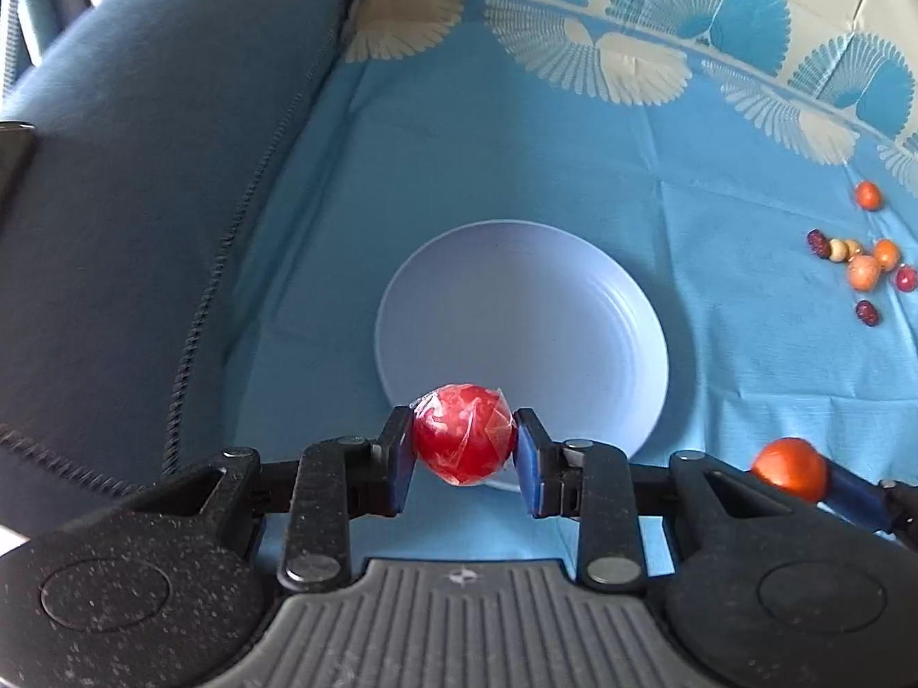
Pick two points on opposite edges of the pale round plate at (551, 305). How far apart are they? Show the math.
True size ≈ 19.6 cm
Edge pixels: (383, 295), (668, 358)
Size in the image = √((668 − 383)² + (358 − 295)²) = 292 px
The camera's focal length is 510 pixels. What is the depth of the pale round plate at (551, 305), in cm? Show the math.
Distance from the camera = focal length × true size / size in the image = 510 × 19.6 / 292 = 34.2 cm
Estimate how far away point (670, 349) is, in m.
0.359
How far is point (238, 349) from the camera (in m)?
0.302
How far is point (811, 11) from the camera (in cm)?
49.6
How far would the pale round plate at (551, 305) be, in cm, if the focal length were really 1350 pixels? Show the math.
Distance from the camera = focal length × true size / size in the image = 1350 × 19.6 / 292 = 90.6 cm
